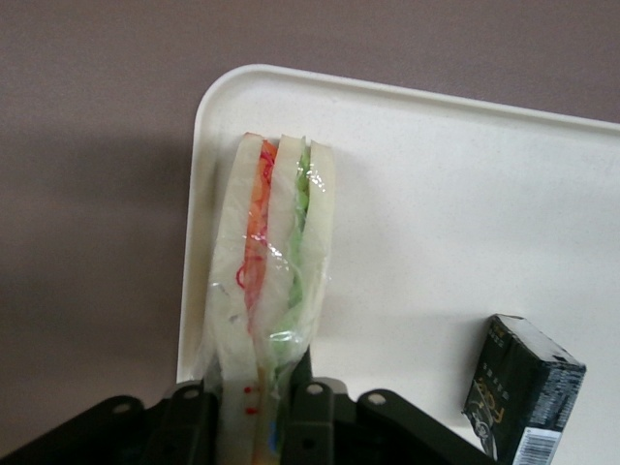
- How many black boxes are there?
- There is one black box.
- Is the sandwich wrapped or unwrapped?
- It is wrapped in clear plastic.
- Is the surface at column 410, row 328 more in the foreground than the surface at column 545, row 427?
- No.
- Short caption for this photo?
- Gripper holding a wrapped sandwich over a tray
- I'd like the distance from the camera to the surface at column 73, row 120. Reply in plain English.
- I'd say 20.5 cm.
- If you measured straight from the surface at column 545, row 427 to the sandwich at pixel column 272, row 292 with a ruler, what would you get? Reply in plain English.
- It's about 15.4 cm.
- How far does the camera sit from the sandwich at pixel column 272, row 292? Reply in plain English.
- The depth is 14.5 cm.
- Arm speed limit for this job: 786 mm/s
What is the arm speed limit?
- 786 mm/s
